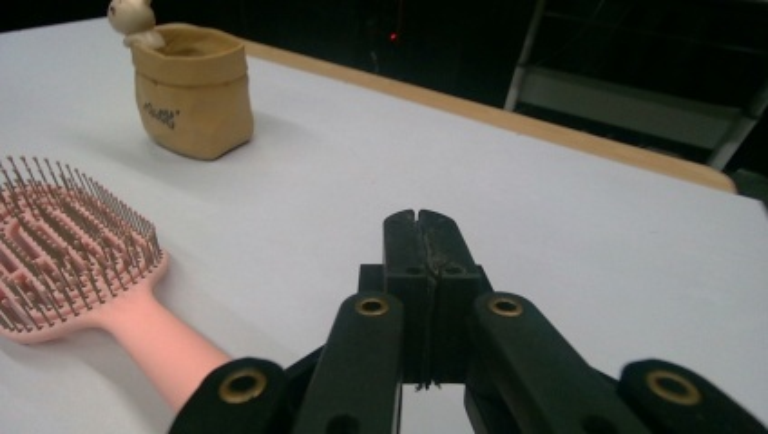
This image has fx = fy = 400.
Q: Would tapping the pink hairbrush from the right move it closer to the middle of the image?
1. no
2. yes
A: 1.
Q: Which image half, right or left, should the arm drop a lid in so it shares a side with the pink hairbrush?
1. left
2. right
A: 1.
